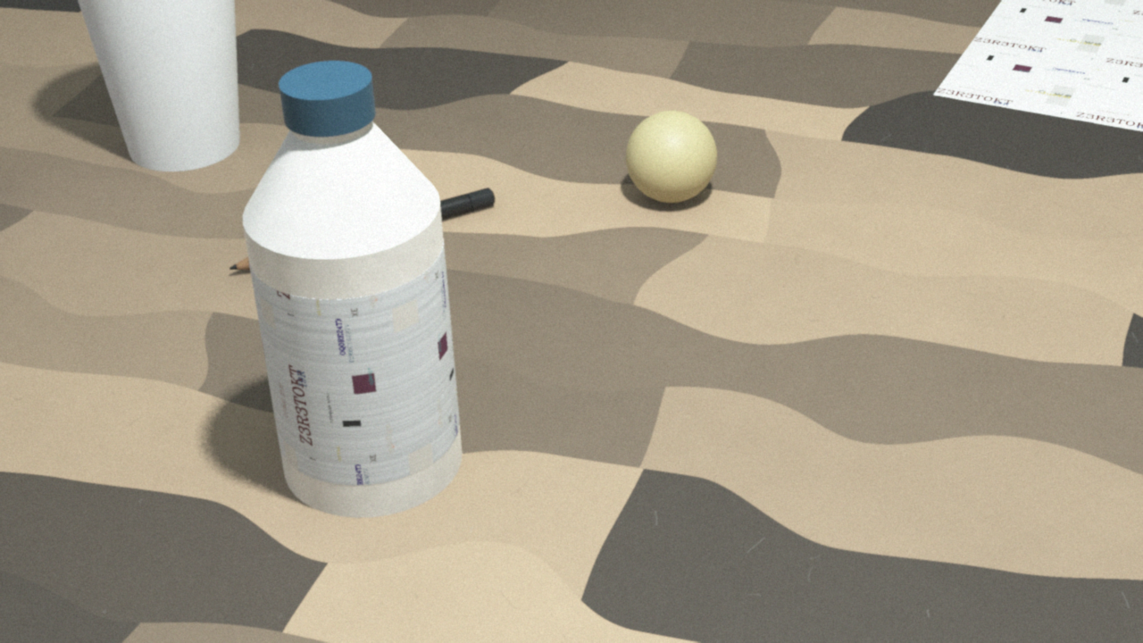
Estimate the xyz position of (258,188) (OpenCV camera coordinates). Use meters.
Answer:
(-0.105, -0.044, 0.541)

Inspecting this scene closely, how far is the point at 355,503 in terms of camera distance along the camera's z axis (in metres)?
0.577

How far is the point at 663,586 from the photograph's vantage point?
546 millimetres

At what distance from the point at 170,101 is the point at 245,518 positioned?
0.917ft

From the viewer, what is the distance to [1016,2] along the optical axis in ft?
3.130

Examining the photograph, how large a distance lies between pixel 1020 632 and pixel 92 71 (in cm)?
62.1

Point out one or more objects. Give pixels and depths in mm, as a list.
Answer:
- bottle (353,304): 531 mm

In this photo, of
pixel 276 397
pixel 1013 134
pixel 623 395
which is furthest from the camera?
pixel 1013 134

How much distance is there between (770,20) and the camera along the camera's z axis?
37.14 inches

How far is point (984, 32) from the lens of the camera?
919 mm

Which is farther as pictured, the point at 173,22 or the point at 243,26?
the point at 243,26

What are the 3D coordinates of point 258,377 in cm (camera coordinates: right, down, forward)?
(-12.7, 2.3, 65.6)

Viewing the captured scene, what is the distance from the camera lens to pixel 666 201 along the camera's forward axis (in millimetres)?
756

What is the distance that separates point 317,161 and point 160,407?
16.8cm

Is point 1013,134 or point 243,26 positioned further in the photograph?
point 243,26

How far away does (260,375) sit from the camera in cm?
65.7

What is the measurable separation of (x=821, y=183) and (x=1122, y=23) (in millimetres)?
264

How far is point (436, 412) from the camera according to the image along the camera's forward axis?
1.879ft
